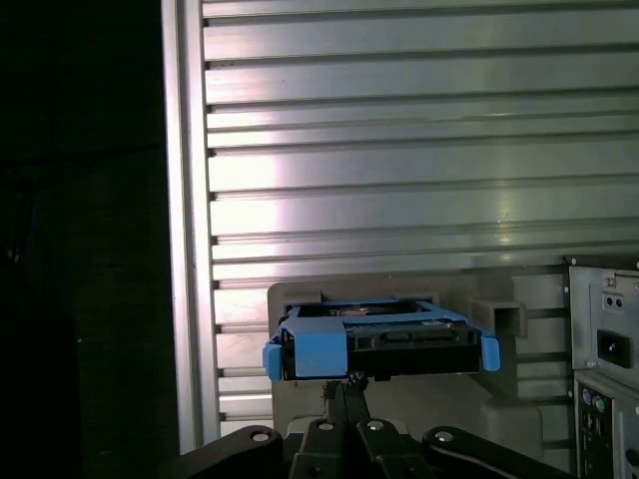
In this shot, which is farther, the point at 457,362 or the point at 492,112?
the point at 492,112

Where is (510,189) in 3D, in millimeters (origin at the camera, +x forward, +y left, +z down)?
(354, -172, -50)

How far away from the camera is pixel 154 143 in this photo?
45.84 inches

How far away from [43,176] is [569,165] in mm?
1334

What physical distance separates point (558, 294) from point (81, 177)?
1267mm

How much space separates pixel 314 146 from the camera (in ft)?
1.165

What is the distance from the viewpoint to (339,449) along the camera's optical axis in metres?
0.097

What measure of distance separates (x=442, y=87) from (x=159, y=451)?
1.257m

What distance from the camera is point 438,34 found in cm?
35.3

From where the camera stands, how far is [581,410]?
0.336 metres

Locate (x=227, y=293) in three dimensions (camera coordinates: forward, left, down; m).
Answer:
(0.355, 0.083, 0.045)

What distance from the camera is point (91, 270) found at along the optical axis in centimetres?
117.5

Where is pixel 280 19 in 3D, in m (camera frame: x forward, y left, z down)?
(0.355, 0.036, -0.203)

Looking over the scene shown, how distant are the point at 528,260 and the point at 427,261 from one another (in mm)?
92

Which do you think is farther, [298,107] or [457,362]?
[298,107]

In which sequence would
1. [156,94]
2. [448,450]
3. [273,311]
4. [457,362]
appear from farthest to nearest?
[156,94], [273,311], [457,362], [448,450]

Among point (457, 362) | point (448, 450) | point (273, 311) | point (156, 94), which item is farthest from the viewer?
point (156, 94)

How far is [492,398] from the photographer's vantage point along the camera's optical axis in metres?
0.224

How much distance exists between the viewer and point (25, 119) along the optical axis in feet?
3.849

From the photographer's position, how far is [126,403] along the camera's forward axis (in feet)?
3.828

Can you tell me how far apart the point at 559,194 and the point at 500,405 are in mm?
227

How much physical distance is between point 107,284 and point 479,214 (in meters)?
1.140

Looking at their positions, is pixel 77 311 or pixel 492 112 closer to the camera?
pixel 492 112
